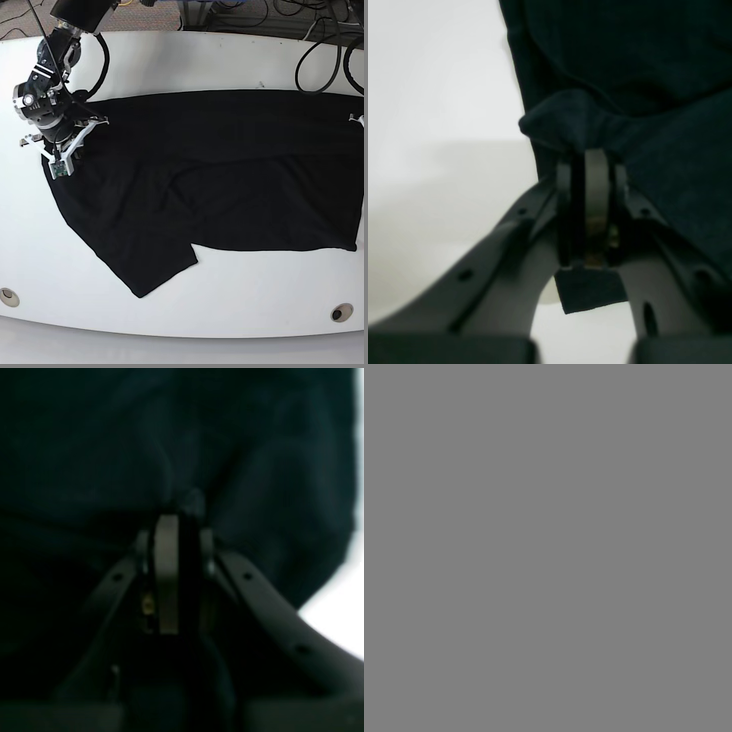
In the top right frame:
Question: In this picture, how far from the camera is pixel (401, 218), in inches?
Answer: 9.6

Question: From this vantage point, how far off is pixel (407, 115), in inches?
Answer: 9.1

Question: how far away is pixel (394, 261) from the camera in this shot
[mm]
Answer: 250

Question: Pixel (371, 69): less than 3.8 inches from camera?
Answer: no

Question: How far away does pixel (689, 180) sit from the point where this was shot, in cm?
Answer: 15.5

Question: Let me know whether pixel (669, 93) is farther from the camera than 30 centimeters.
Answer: no

